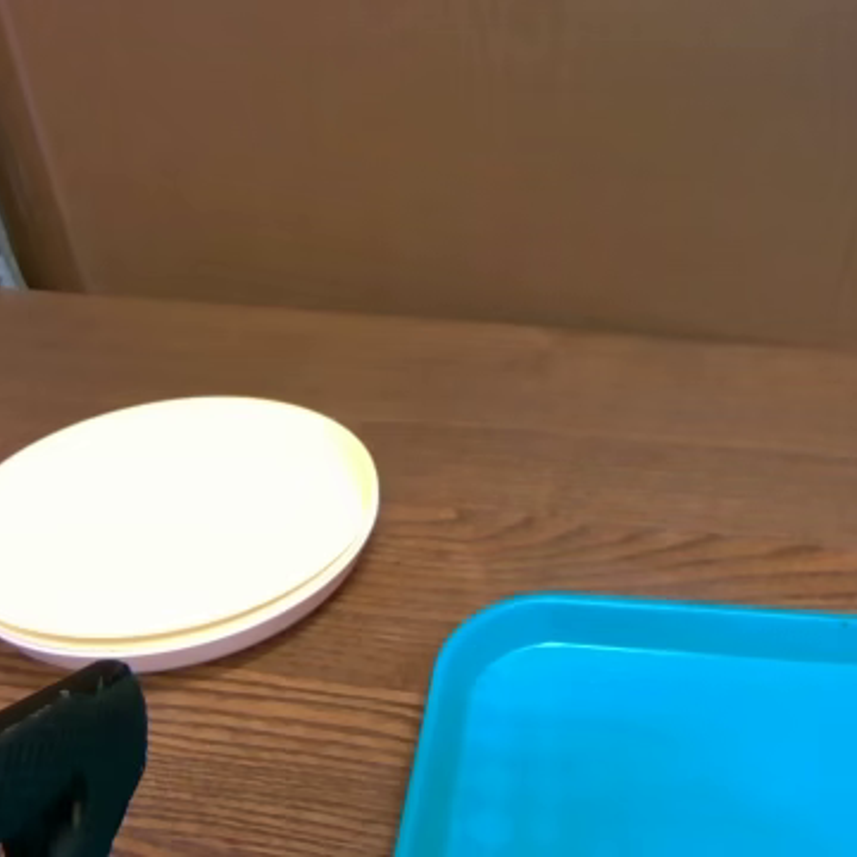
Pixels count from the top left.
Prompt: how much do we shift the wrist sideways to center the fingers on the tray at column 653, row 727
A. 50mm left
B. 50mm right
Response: B

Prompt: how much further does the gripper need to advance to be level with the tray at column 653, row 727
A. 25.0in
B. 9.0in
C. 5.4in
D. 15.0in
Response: C

